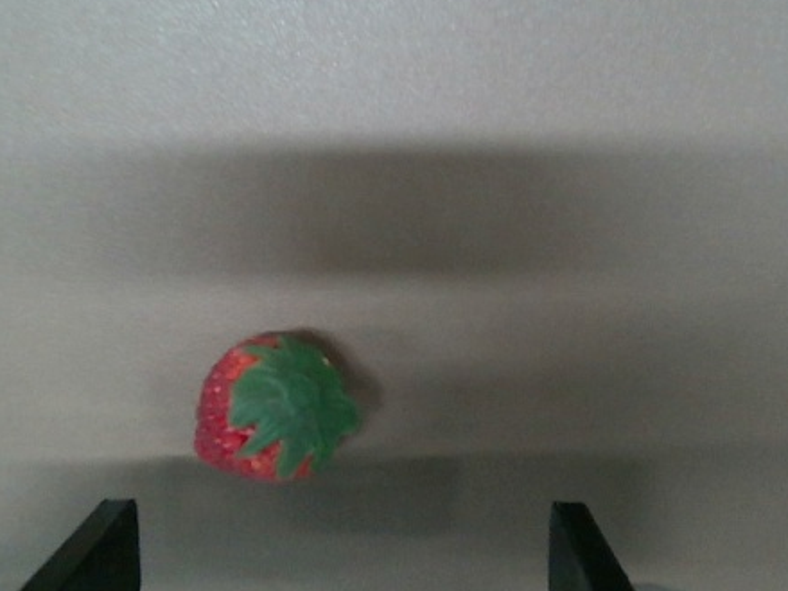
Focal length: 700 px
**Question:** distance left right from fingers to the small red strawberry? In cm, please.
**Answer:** 1.4cm to the left

